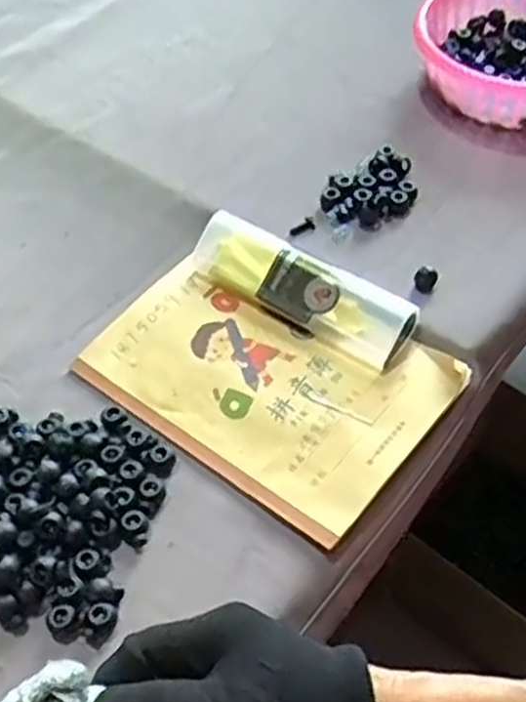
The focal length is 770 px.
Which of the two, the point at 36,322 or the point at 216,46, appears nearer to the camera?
the point at 36,322

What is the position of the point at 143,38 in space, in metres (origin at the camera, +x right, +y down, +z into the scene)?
(-0.107, -0.282, 0.747)

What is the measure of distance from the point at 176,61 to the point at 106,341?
30.4 centimetres

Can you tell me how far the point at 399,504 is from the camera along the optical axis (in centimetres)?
44.6

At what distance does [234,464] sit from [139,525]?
65 millimetres

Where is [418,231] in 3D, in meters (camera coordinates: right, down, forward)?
(0.110, -0.084, 0.553)

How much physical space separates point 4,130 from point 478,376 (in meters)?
0.430

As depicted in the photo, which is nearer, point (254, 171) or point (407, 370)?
point (407, 370)

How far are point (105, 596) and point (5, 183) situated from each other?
358mm

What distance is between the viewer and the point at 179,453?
1.506ft

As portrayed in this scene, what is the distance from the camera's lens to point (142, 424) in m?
0.471

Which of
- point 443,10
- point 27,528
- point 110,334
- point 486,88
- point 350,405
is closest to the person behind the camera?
point 27,528

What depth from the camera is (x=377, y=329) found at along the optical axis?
1.609 ft

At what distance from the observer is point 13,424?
0.470 metres

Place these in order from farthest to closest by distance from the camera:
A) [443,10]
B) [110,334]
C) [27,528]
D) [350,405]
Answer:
[443,10] > [110,334] > [350,405] > [27,528]

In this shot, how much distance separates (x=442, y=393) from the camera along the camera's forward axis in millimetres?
457

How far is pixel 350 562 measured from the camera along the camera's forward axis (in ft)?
1.377

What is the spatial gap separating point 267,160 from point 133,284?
0.157 meters

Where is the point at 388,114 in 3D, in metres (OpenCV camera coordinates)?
(0.103, -0.190, 0.642)

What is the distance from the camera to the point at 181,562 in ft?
1.363

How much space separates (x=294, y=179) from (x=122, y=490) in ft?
0.925

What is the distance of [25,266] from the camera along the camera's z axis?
0.569 metres
